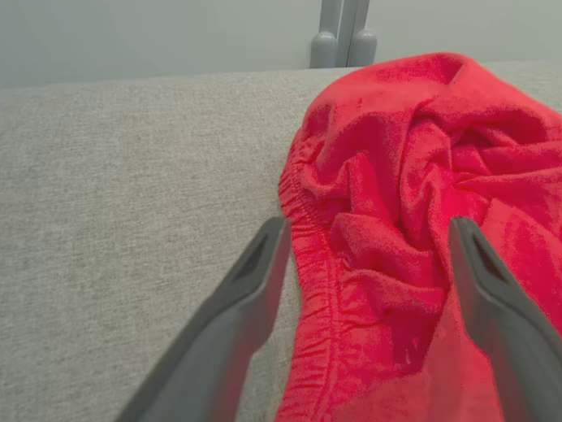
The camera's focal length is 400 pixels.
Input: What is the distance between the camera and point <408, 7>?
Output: 23.5 in.
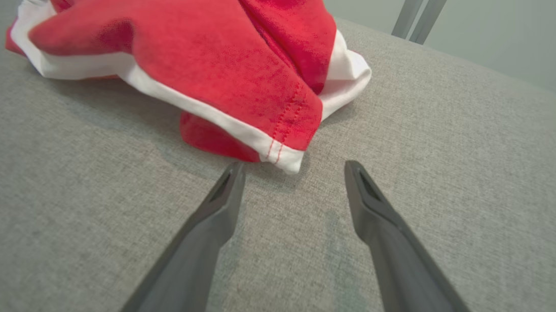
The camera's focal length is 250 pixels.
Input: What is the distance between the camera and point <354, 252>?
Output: 4.6 in.
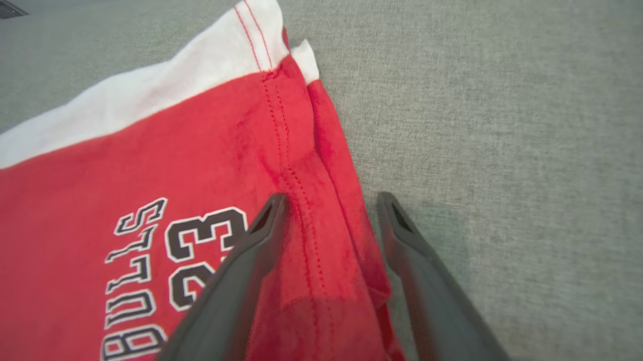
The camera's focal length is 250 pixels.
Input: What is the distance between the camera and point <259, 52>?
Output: 4.6 in.
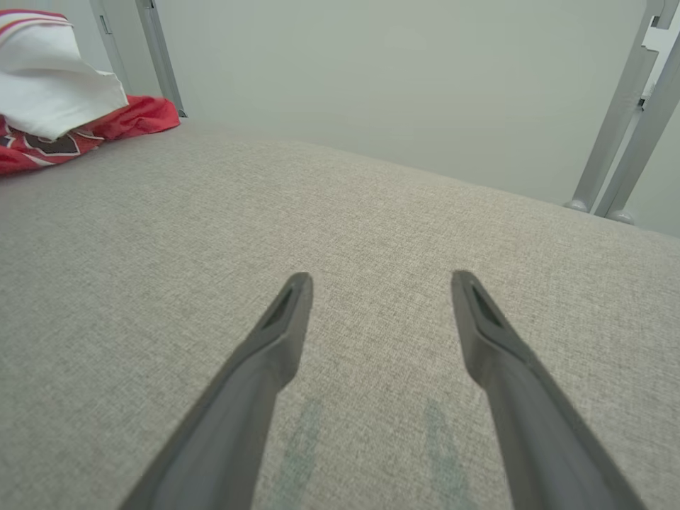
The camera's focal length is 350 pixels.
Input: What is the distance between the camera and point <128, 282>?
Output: 8.1 in.
